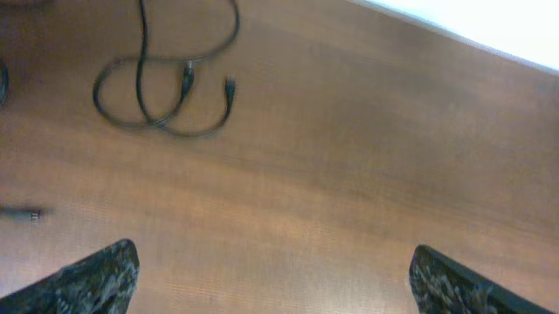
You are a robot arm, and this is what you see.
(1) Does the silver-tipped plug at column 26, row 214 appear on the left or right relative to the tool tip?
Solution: left
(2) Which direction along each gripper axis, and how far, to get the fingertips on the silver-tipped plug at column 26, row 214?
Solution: left 299 mm; down 133 mm; forward 196 mm
